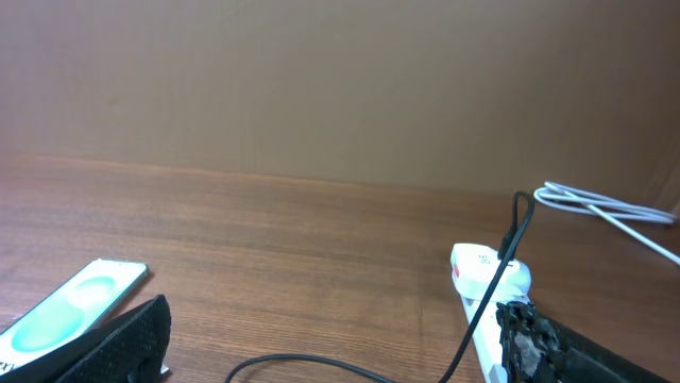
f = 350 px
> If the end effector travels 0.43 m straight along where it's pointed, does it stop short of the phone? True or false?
False
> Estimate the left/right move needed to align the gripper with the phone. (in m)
left: 0.249
